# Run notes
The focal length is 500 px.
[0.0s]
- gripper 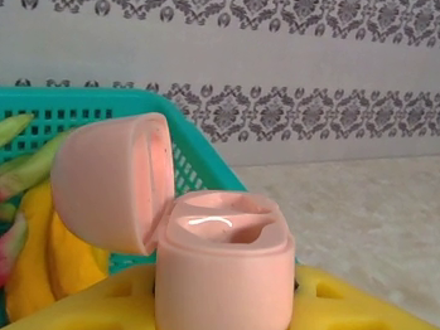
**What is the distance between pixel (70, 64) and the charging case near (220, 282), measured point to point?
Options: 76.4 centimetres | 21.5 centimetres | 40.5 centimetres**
40.5 centimetres

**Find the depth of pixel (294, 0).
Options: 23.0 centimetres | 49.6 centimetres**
49.6 centimetres

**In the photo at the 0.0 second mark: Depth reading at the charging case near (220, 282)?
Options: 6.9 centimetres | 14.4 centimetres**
6.9 centimetres

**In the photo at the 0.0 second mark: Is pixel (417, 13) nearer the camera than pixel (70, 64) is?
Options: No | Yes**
No

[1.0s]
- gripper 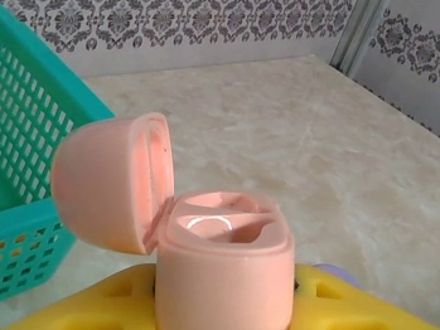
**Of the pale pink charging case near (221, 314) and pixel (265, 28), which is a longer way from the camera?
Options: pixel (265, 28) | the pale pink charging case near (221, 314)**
pixel (265, 28)

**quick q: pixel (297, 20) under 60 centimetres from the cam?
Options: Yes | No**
No

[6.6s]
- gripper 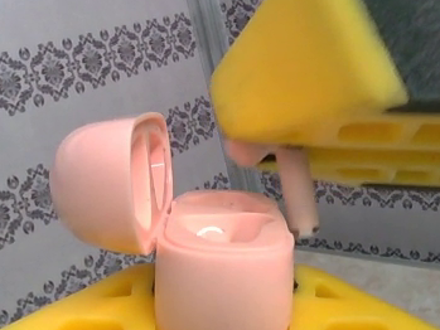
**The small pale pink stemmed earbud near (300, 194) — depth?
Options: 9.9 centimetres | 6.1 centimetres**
9.9 centimetres

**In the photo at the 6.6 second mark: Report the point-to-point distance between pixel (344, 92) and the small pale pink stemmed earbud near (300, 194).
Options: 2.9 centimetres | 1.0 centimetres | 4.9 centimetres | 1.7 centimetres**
2.9 centimetres

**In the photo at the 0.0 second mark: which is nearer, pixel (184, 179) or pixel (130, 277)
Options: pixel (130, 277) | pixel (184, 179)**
pixel (130, 277)

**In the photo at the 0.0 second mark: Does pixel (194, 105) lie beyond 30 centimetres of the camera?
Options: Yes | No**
Yes

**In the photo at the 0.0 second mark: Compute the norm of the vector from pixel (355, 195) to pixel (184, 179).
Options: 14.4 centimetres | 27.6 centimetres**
27.6 centimetres

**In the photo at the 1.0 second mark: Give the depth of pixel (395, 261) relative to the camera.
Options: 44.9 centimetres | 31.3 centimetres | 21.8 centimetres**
44.9 centimetres

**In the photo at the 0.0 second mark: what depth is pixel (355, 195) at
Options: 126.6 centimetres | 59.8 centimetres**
59.8 centimetres

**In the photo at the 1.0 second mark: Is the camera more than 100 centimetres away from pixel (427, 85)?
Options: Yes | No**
No

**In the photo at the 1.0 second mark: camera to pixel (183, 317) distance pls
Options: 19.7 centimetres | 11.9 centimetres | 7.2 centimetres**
7.2 centimetres

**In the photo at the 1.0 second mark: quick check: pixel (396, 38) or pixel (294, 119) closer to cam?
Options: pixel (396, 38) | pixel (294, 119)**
pixel (294, 119)

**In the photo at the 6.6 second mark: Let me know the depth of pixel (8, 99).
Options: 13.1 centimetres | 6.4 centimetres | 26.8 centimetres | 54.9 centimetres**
54.9 centimetres

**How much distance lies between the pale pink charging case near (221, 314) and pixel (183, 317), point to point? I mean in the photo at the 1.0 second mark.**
0.6 centimetres

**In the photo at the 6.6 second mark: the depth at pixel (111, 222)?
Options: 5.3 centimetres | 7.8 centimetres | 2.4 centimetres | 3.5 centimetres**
7.8 centimetres

